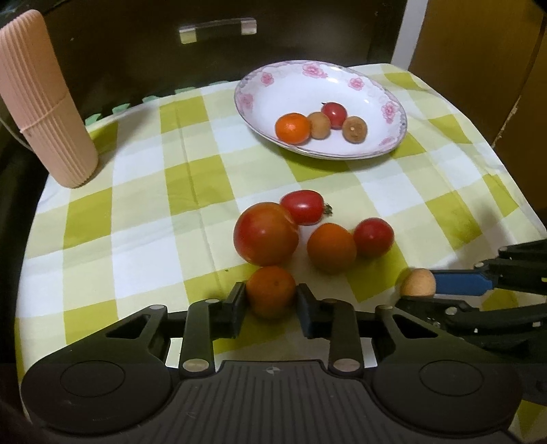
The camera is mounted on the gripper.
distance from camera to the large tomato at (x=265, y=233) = 15.4 cm
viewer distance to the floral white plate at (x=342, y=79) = 27.7 cm
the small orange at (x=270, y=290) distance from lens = 13.9 cm
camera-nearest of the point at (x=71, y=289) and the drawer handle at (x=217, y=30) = the point at (x=71, y=289)
